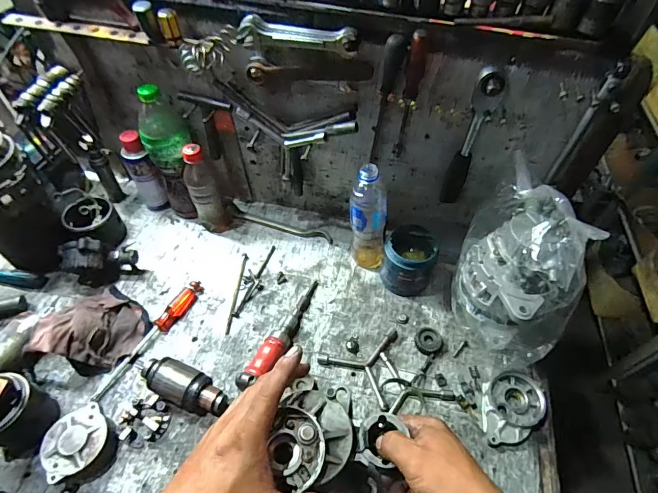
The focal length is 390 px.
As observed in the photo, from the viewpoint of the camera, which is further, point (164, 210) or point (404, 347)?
point (164, 210)

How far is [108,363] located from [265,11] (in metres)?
0.576

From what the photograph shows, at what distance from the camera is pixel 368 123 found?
63.4cm

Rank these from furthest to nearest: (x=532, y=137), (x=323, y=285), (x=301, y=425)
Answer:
(x=323, y=285), (x=532, y=137), (x=301, y=425)

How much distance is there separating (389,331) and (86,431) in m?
0.456

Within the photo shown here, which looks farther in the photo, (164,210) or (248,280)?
(164,210)

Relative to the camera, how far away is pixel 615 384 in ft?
4.513

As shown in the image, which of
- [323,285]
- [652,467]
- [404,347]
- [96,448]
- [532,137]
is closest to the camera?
[96,448]

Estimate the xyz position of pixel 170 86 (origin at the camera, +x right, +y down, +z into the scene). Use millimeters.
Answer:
(-268, -271, 679)

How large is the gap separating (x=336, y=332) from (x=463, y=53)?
1.517 feet

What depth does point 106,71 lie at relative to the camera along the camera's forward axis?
68.0cm

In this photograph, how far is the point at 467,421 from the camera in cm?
58.1

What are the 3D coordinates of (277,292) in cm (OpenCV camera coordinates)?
(-9.2, 8.3, 71.7)

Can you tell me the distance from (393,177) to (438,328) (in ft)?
0.918

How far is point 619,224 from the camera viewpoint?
152.3 cm

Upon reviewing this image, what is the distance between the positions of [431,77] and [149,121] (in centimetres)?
46.6

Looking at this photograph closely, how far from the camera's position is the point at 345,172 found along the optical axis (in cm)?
73.5

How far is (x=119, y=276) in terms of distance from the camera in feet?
2.421

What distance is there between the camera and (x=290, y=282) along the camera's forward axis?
2.397ft

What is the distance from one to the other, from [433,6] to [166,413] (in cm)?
66.0

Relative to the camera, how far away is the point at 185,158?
67.0 cm

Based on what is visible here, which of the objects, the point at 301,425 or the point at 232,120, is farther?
the point at 232,120

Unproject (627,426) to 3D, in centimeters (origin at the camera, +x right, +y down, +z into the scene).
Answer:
(102.5, 61.8, 131.5)
